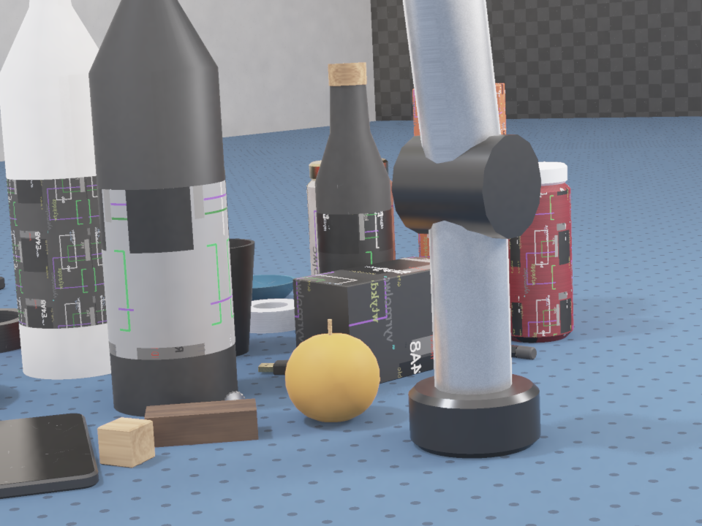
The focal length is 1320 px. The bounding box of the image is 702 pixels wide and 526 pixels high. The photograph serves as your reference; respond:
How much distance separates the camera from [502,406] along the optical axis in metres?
0.76

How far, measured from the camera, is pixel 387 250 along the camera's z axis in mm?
1044

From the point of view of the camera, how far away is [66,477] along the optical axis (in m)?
0.74

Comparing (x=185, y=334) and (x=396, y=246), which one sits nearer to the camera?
(x=185, y=334)

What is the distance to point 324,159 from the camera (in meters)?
1.04

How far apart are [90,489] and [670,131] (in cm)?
315.1

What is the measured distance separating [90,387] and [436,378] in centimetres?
31.6

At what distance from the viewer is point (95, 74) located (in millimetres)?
878

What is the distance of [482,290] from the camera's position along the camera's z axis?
0.77m

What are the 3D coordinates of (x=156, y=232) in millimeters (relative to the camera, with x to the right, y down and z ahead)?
(-129, -20, 876)

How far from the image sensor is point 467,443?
76.6 centimetres

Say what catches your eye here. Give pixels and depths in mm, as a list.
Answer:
- block [203, 422]: 825 mm
- cube [126, 442]: 781 mm

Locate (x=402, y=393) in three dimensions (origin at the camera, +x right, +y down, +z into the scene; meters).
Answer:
(0.036, 0.092, 0.929)

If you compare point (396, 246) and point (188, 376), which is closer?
point (188, 376)

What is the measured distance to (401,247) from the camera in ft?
5.42

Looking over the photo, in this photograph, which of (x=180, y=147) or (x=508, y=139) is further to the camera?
(x=180, y=147)

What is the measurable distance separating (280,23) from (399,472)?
4060 mm

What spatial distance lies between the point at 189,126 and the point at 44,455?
0.23 m
